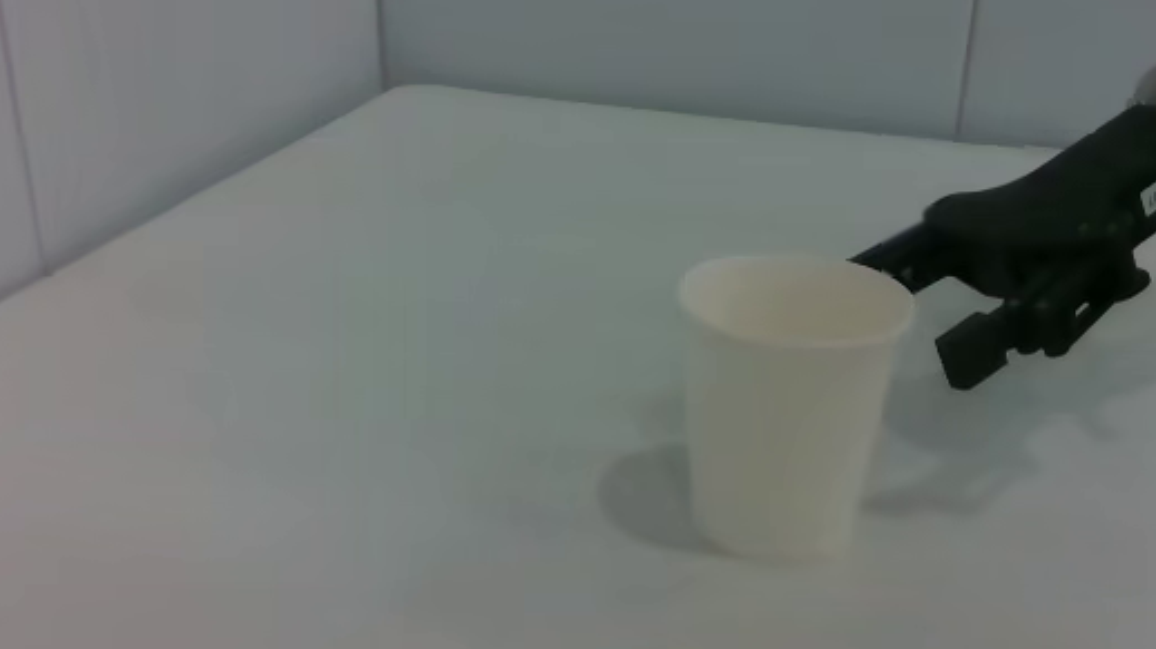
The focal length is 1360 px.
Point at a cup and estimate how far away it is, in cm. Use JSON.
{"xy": [793, 400], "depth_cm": 38.9}
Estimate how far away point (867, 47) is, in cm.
83.9
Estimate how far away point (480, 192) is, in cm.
72.9
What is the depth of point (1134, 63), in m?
0.81
